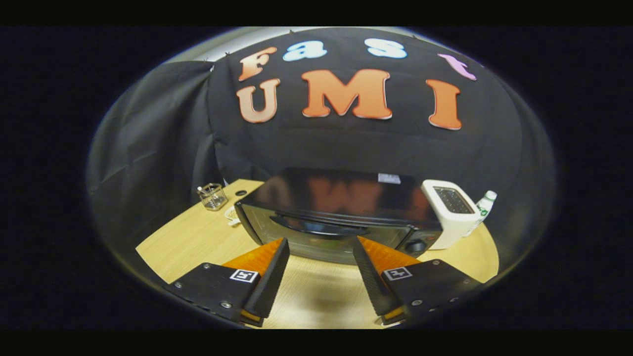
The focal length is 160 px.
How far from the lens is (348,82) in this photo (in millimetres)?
499

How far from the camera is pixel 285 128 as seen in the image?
0.713m

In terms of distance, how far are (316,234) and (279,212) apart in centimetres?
7.7

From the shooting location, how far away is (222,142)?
907 millimetres

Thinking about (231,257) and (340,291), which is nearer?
(340,291)

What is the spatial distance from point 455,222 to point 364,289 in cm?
24.9

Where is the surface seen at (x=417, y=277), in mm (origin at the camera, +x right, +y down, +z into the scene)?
(54, 59, 64)

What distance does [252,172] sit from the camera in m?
0.945

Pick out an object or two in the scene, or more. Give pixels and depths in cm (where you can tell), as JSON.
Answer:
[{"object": "small white bottle", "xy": [485, 202]}, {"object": "dark curved handle", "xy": [319, 227], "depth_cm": 23.8}, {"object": "knob", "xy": [415, 245], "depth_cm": 20.9}, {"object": "white pop-up toaster", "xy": [452, 210], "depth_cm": 27.5}, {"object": "black toaster oven", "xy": [341, 207], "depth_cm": 26.6}, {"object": "clear glass cup", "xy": [213, 197]}]

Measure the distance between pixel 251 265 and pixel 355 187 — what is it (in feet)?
0.903

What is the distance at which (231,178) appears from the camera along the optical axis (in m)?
1.007

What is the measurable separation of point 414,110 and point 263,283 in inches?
27.08

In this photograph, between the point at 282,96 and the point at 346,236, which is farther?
the point at 282,96

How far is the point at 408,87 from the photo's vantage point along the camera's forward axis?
43.6cm

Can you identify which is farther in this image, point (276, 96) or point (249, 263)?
point (276, 96)

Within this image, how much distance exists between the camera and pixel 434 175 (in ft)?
1.878

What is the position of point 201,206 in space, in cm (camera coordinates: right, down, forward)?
(-55.4, 11.9, 59.7)

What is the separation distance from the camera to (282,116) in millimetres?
682
